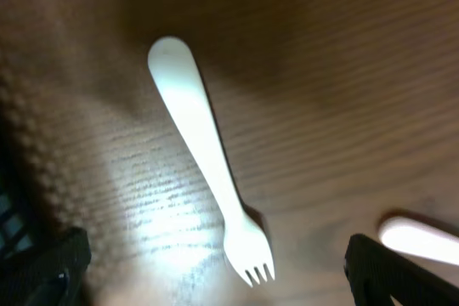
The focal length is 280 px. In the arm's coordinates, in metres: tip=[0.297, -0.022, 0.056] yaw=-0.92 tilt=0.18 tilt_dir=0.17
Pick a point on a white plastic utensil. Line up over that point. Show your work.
White plastic utensil: at (413, 238)
Going straight down, the gripper lands at: (205, 181)
Gap right in the image ≈ 0.137 m
Gap up in the image ≈ -0.044 m
Image right, in the arm's axes = (cos(yaw), sin(yaw)) = (cos(-0.92), sin(-0.92)) = (0.606, -0.796)
Image up, in the arm's axes = (-sin(yaw), cos(yaw)) = (0.796, 0.606)
Move = gap right × image right + gap up × image up = 0.137 × (0.606, -0.796) + (-0.044) × (0.796, 0.606) = (0.048, -0.136) m
Goal = tip + move = (0.297, -0.022) + (0.048, -0.136) = (0.345, -0.158) m
Distance to move = √(0.048² + (-0.136)²) = 0.144 m
Lined up before moving (within 0.02 m)? 0.144 ≥ 0.02, so no
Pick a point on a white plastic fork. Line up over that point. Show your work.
White plastic fork: at (171, 62)
Going straight down, the gripper lands at: (205, 181)
Gap right in the image ≈ -0.018 m
Gap up in the image ≈ 0.065 m
Image right, in the arm's axes = (cos(yaw), sin(yaw)) = (cos(-0.92), sin(-0.92)) = (0.606, -0.796)
Image up, in the arm's axes = (-sin(yaw), cos(yaw)) = (0.796, 0.606)
Move = gap right × image right + gap up × image up = -0.018 × (0.606, -0.796) + 0.065 × (0.796, 0.606) = (0.041, 0.054) m
Goal = tip + move = (0.297, -0.022) + (0.041, 0.054) = (0.338, 0.032) m
Distance to move = √(0.041² + 0.054²) = 0.068 m
Lined up before moving (within 0.02 m)? 0.068 ≥ 0.02, so no
